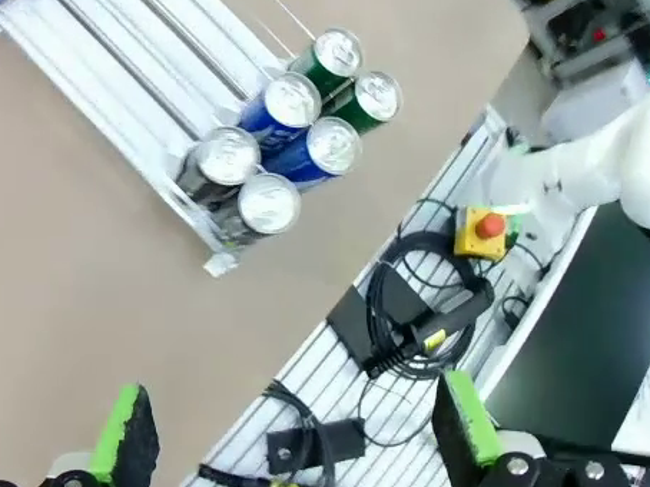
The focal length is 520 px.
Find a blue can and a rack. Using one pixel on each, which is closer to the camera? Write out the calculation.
Blue can: pixel (282, 111), depth: about 42.8 cm
Rack: pixel (128, 32), depth: about 52.6 cm
Comparison: 42.8 < 52.6
Closer: blue can
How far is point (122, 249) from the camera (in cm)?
51.2
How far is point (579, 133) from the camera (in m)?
1.889
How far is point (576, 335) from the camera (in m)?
0.836
